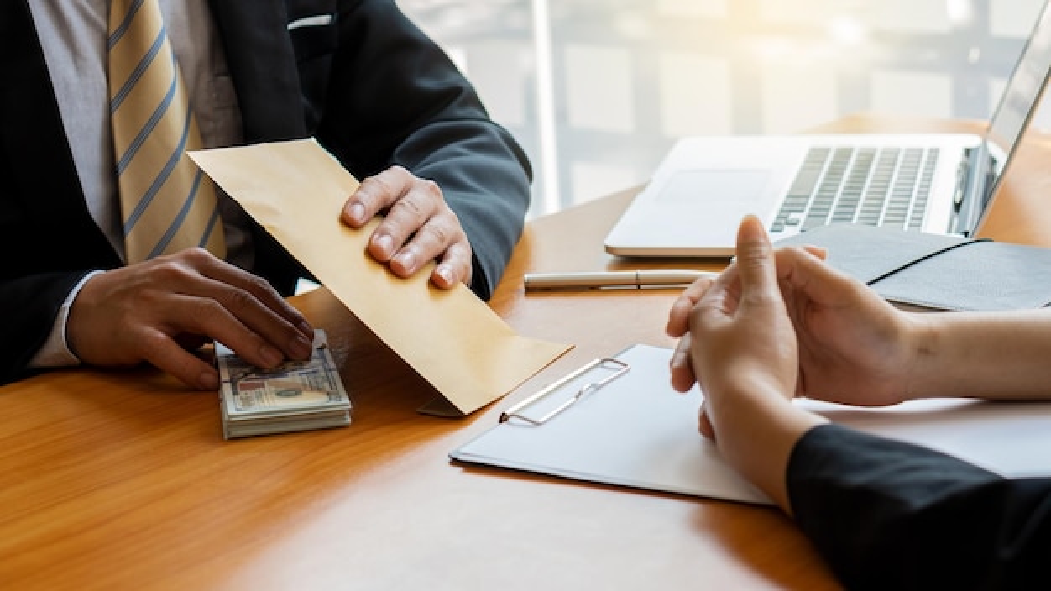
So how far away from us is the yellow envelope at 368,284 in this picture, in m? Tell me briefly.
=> Maybe 1.16 m.
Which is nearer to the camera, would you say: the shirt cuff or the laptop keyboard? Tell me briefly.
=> Going with the shirt cuff.
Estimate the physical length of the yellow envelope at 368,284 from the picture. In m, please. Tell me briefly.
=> Estimated 0.22 m.
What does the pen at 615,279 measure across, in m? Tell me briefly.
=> It measures about 0.01 m.
